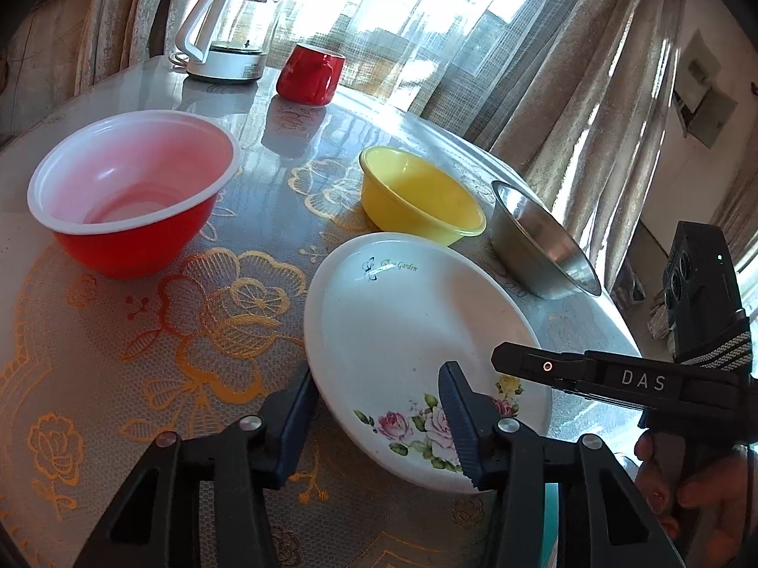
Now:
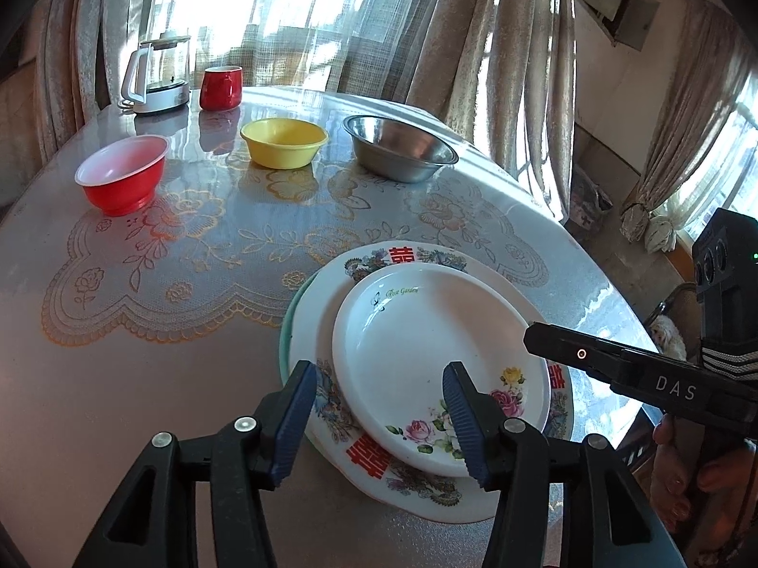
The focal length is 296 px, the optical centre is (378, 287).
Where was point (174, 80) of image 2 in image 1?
[249, 45]
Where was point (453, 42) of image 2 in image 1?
[555, 101]
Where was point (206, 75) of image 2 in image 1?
[297, 51]
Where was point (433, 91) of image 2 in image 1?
[522, 148]
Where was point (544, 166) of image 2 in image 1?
[600, 252]
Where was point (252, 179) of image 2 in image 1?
hidden
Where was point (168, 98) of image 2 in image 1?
[235, 66]
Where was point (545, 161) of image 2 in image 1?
[603, 247]
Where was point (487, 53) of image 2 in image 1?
[589, 125]
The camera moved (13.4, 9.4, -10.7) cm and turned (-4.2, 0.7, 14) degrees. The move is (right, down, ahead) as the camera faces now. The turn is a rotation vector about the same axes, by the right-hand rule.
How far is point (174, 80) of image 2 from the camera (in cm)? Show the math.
Same point in image 1: (249, 45)
Lens distortion: too large to triangulate
Depth ≈ 39.6 cm
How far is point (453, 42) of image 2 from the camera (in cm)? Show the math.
Same point in image 1: (555, 101)
Lens distortion: too large to triangulate
Depth ≈ 75.1 cm
